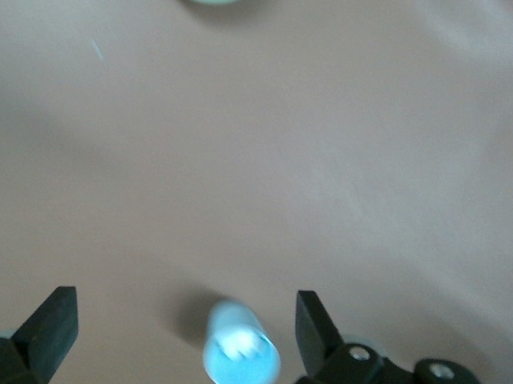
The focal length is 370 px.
depth of the blue cup at (240, 356)
[mm]
Answer:
435 millimetres
Which way to the blue cup at (240, 356) from the tool tip, left or right?
Answer:
right
